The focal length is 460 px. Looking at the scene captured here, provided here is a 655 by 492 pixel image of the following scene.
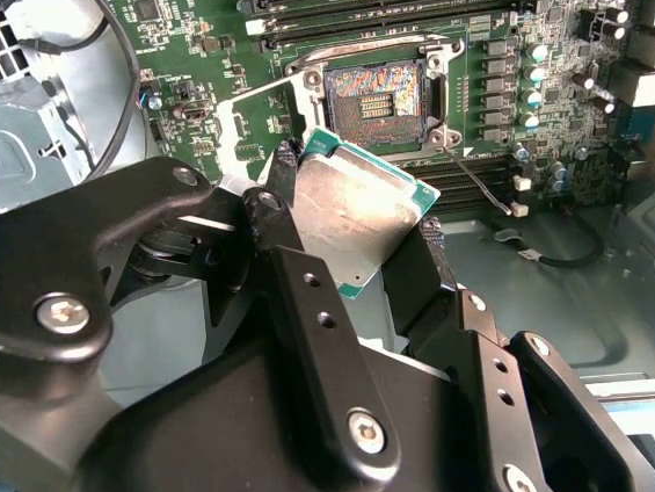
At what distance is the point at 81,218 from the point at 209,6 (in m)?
0.210

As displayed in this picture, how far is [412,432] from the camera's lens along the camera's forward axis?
0.077 meters

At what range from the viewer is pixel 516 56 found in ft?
0.857

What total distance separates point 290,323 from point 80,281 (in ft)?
0.110

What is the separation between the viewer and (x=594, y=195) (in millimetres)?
313

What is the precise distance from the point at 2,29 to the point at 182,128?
0.358 feet

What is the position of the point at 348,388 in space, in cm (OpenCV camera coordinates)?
(0.3, 2.1, 7.0)

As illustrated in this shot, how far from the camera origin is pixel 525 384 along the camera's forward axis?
0.108 meters

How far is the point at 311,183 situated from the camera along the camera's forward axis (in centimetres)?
14.0

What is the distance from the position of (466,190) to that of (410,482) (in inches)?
10.53

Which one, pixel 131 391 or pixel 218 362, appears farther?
pixel 131 391

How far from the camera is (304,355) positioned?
0.238ft

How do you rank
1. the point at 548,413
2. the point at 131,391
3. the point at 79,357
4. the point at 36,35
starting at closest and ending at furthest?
the point at 79,357 < the point at 548,413 < the point at 131,391 < the point at 36,35

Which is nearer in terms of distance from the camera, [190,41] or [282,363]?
[282,363]

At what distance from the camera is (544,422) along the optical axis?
0.332 feet

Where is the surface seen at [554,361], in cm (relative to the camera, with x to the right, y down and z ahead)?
(5.3, 2.7, 10.8)

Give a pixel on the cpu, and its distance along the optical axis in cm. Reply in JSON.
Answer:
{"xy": [355, 218], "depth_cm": 14.6}

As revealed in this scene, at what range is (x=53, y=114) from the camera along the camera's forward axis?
208 millimetres
